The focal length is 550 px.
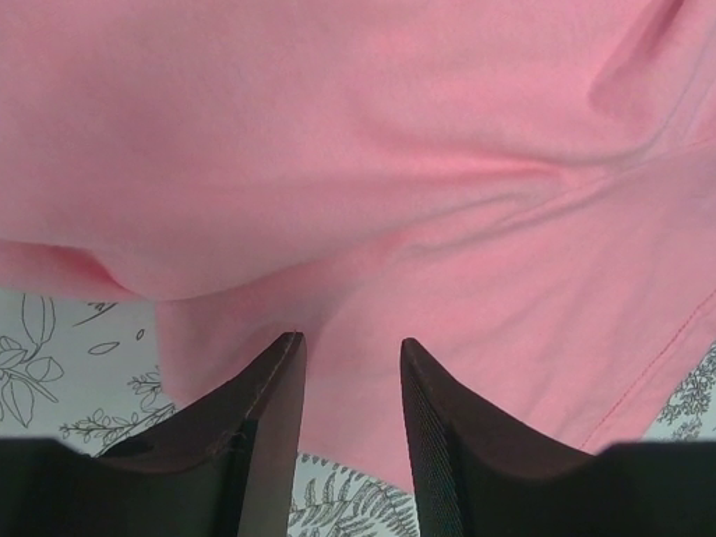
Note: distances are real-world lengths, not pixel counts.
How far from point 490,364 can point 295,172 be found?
110 millimetres

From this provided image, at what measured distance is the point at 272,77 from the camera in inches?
5.72

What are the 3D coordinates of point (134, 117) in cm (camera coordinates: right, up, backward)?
(-5.5, 3.7, -13.5)

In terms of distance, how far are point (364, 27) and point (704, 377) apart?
22.1 cm

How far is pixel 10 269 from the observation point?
12.9cm

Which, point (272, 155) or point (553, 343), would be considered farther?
point (553, 343)

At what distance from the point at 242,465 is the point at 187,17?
113mm

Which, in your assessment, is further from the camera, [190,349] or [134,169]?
[190,349]

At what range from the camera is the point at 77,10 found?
5.02 inches

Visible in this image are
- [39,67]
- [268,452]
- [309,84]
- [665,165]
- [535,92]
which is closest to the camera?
[268,452]

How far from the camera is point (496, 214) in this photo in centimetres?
17.5

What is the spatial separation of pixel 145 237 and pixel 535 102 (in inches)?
4.78

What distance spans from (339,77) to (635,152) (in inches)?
4.22

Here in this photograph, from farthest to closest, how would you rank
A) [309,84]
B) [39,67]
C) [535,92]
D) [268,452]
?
[535,92] → [309,84] → [39,67] → [268,452]

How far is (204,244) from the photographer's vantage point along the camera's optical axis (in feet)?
0.45

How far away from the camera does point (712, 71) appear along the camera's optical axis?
7.31 inches

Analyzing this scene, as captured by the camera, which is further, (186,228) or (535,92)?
(535,92)

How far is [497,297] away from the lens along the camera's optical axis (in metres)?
0.20

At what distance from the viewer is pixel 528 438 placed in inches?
3.15

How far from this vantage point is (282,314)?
170 millimetres

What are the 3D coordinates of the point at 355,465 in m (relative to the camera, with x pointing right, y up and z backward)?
(-0.001, -0.076, -0.209)

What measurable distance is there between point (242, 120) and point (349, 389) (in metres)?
0.10

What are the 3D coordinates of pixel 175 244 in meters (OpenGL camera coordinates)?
(-0.045, 0.006, -0.135)
